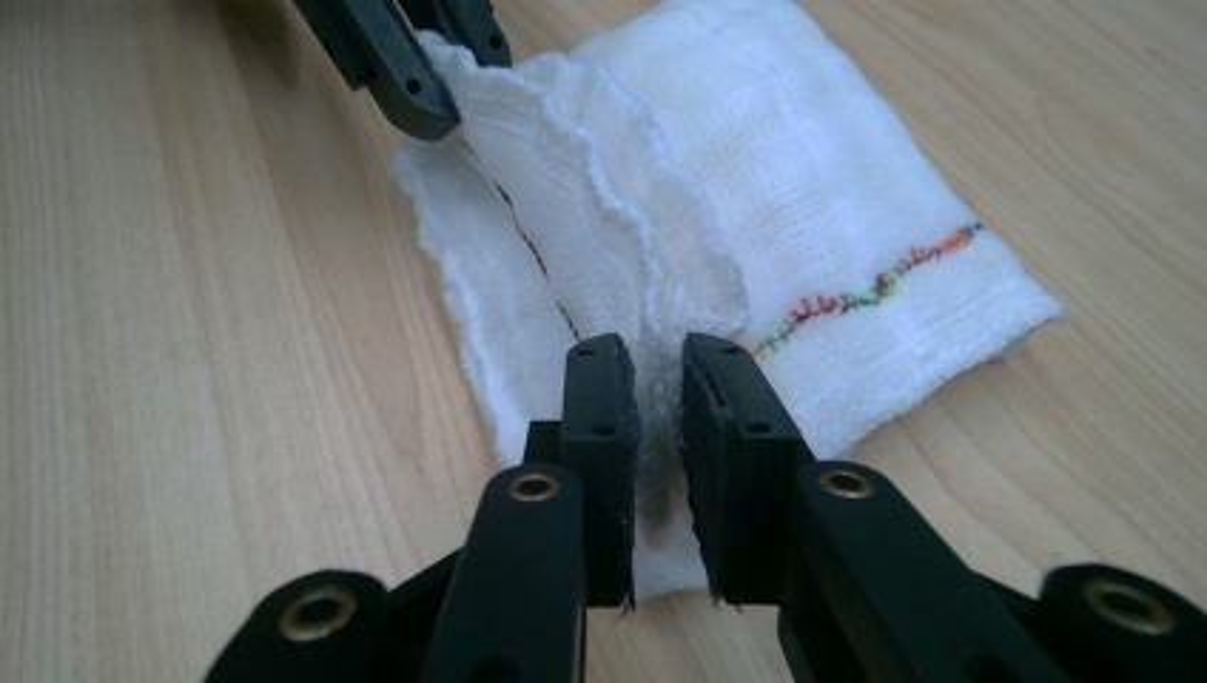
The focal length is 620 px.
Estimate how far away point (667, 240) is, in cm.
10.7
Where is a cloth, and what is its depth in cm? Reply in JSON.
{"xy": [681, 186], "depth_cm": 10.9}
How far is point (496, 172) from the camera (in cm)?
12.5
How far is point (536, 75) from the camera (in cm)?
12.8
